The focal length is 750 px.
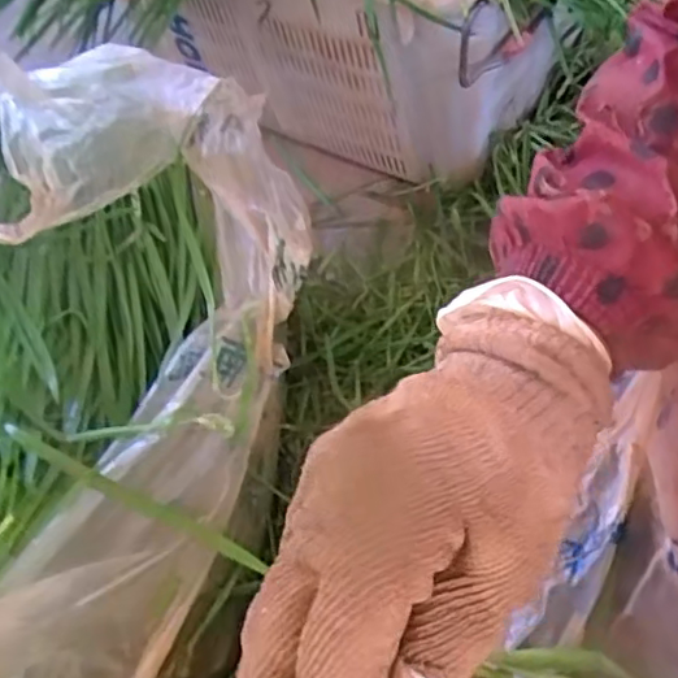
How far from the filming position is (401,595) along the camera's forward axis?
0.20m

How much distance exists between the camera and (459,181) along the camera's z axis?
944mm

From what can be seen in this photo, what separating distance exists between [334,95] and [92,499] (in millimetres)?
616

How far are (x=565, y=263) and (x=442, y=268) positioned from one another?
0.66 metres

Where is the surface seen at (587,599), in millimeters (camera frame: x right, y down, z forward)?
(104, 108, 316)

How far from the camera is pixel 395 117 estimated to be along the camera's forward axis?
0.88 metres

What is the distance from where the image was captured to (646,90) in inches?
10.52

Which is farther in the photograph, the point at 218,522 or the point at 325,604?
the point at 218,522

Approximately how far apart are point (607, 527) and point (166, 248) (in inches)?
15.90

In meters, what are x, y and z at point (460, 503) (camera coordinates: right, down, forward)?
(0.034, 0.045, 0.211)

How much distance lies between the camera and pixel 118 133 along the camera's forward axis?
0.54m

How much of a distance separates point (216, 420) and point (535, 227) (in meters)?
0.28

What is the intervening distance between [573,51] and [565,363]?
34.58 inches

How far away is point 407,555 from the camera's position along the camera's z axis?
20.4 centimetres

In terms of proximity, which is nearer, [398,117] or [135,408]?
[135,408]

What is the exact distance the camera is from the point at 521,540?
221 mm

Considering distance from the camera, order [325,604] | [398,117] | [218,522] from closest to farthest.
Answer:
[325,604] → [218,522] → [398,117]

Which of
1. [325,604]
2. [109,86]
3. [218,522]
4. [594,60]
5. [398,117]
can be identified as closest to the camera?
[325,604]

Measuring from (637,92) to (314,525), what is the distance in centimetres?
19.6

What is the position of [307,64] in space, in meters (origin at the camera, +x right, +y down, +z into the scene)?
(-0.038, -0.334, 0.887)

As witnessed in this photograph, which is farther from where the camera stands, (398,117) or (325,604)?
(398,117)

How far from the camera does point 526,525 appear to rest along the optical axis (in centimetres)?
22.1

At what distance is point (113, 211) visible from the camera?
59.5cm
